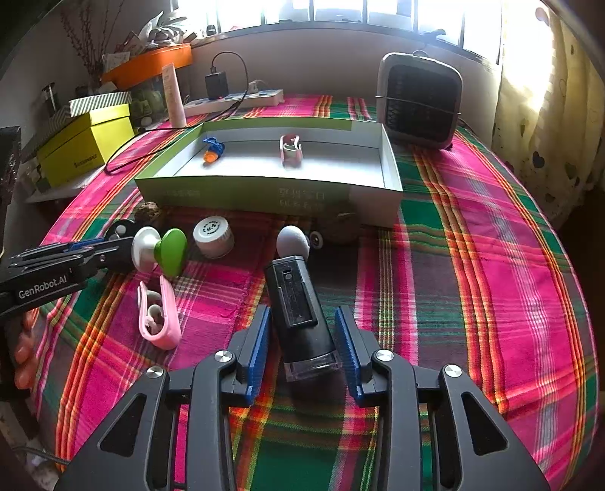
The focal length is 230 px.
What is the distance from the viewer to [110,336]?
0.12 metres

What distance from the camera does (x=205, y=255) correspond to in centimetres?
15.8

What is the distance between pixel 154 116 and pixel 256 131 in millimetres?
463

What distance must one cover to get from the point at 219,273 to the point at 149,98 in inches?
24.62

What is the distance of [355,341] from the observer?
0.09 metres

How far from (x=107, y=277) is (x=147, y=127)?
0.54 m

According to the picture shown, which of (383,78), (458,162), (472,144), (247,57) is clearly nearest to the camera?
(383,78)

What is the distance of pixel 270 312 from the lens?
0.386ft

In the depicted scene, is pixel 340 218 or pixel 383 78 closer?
pixel 340 218

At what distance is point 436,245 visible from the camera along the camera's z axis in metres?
0.16

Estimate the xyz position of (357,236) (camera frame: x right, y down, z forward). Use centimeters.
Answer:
(4.2, -1.2, 16.7)

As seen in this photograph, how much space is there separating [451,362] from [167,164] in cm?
31.6

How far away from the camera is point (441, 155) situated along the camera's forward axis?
0.26 m

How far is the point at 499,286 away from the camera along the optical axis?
0.430 ft

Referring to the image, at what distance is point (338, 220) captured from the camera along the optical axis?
0.15m

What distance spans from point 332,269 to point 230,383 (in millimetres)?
100

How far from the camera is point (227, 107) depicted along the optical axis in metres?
0.42

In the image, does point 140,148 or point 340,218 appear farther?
point 140,148

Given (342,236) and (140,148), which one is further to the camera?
(140,148)

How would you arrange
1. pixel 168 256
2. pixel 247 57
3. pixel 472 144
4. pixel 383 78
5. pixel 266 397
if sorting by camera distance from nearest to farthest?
pixel 266 397
pixel 168 256
pixel 383 78
pixel 472 144
pixel 247 57

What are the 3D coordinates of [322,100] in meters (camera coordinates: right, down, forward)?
(0.049, -0.344, 0.441)

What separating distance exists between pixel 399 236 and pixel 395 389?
5.04 inches

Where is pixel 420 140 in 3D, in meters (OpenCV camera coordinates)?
(0.165, -0.156, 0.263)
